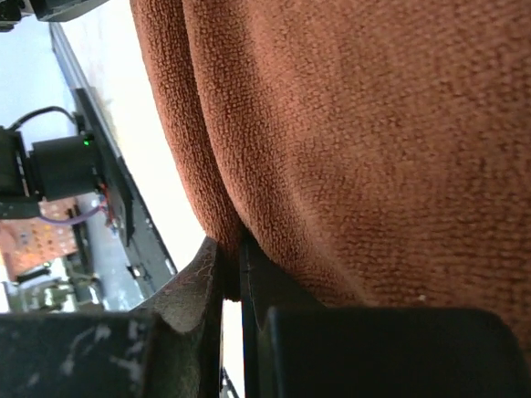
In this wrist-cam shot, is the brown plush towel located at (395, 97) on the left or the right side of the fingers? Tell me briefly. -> Right, judging by the image.
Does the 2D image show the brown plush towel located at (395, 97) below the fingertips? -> No.
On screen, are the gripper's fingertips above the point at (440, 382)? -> Yes.
